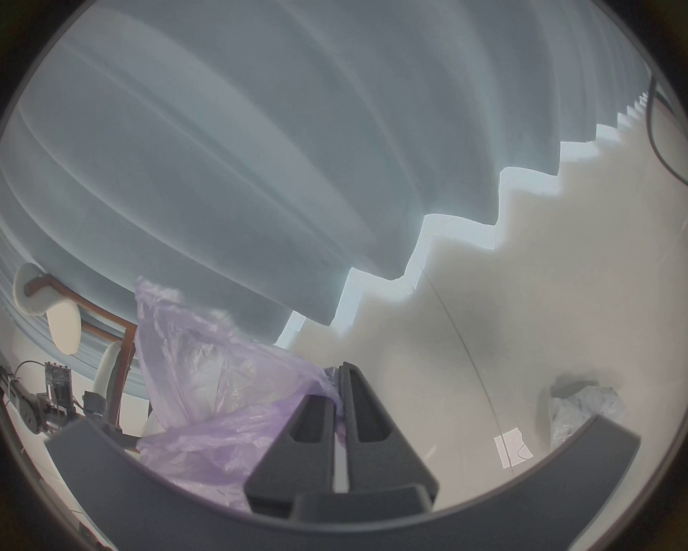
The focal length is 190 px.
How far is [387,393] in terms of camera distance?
0.281 m

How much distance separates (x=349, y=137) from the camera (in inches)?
6.98

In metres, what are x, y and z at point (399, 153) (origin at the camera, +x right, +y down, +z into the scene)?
(0.084, -0.180, 0.238)

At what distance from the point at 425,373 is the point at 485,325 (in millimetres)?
121

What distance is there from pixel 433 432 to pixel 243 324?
0.443 m

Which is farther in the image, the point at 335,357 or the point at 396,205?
the point at 335,357

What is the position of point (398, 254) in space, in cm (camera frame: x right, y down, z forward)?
(9.5, -3.6, 30.9)

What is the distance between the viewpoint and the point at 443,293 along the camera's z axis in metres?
0.299

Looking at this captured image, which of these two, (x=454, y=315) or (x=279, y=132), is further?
(x=454, y=315)

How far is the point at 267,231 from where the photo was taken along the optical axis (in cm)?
26.4

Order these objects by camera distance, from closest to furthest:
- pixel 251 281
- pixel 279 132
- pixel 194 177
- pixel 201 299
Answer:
pixel 279 132, pixel 194 177, pixel 251 281, pixel 201 299

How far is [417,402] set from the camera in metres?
0.246

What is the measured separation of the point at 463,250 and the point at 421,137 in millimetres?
208

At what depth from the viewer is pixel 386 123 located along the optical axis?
0.206 metres

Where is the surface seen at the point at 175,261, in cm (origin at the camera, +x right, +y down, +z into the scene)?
(-32.7, -2.7, 28.5)

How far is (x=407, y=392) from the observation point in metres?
0.262

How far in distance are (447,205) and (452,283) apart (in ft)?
0.483

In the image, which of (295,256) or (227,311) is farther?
(227,311)

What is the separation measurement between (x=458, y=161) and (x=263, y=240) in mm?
314

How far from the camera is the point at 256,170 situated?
0.220 meters

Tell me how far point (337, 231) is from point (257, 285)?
0.152m

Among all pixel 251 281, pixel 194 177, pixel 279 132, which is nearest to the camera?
pixel 279 132

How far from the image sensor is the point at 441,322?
0.922ft
